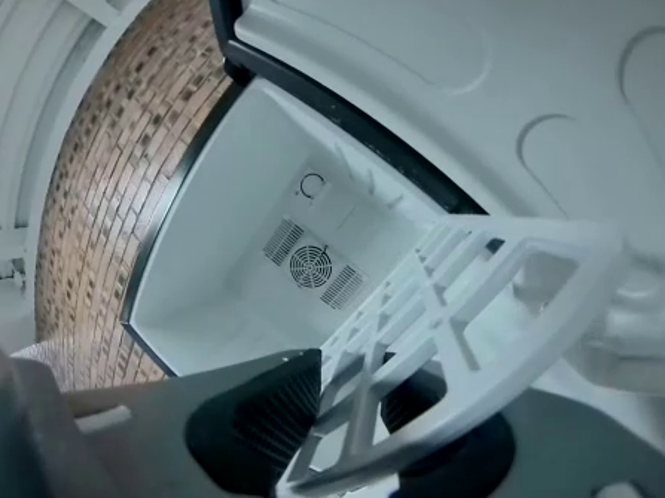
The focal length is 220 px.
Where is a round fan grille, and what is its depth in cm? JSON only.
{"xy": [311, 268], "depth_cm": 41.7}
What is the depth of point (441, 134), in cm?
10.8
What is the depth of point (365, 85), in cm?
10.8
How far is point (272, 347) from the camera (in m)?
0.41
